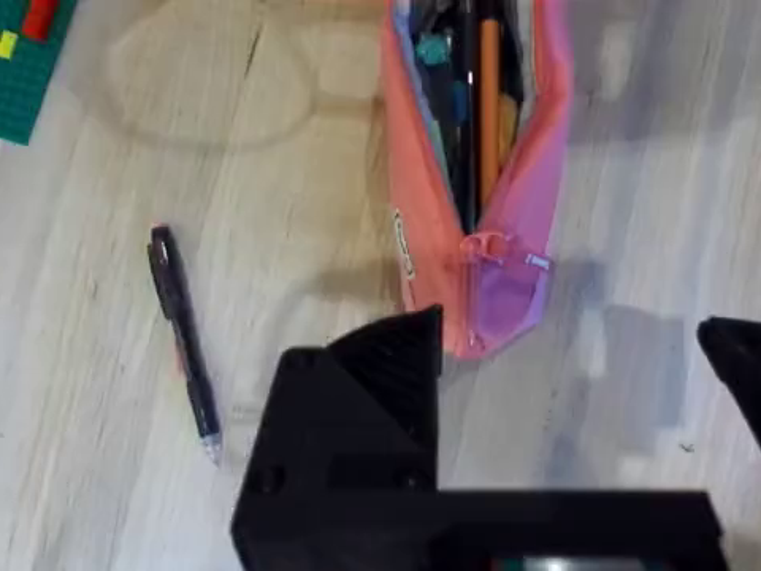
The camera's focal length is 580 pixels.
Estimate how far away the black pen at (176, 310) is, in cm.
34.4
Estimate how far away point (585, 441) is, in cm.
33.9
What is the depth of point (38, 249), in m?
0.35
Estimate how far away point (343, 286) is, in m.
0.35
